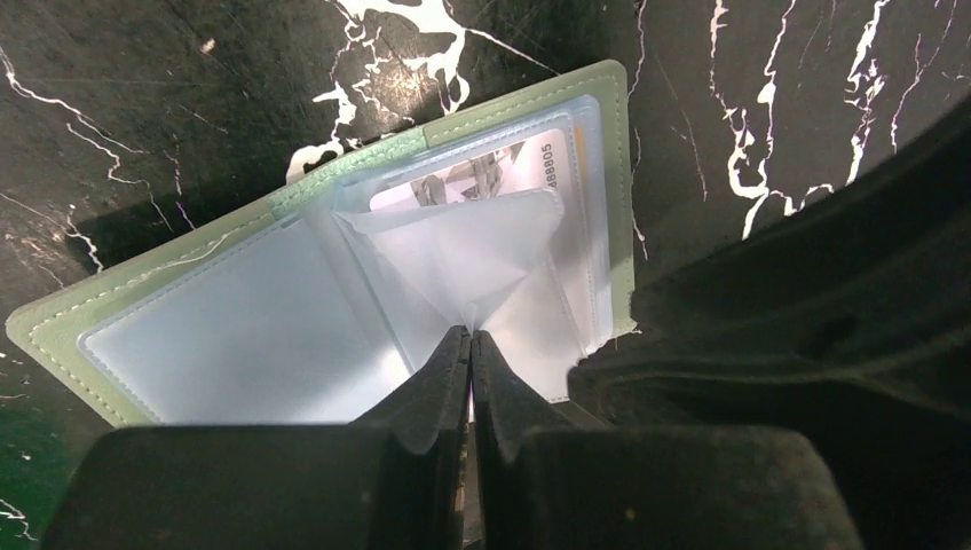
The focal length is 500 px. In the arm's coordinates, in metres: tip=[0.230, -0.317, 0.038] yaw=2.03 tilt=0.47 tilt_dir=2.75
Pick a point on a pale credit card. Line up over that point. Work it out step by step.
Pale credit card: at (527, 165)
Going straight down, the gripper lands at: (451, 308)
Gap right in the image ≈ 0.023 m
Gap up in the image ≈ 0.047 m
Image right, in the arm's axes = (cos(yaw), sin(yaw)) = (cos(2.03), sin(2.03)) = (-0.443, 0.896)
Image up, in the arm's axes = (-sin(yaw), cos(yaw)) = (-0.896, -0.443)
Move = gap right × image right + gap up × image up = 0.023 × (-0.443, 0.896) + 0.047 × (-0.896, -0.443) = (-0.052, 0.000) m
New position = tip + move = (0.230, -0.317) + (-0.052, 0.000) = (0.178, -0.317) m
Length of the move = √((-0.052)² + 0.000²) = 0.052 m
Lined up already (within 0.02 m)? 0.052 ≥ 0.02, so no
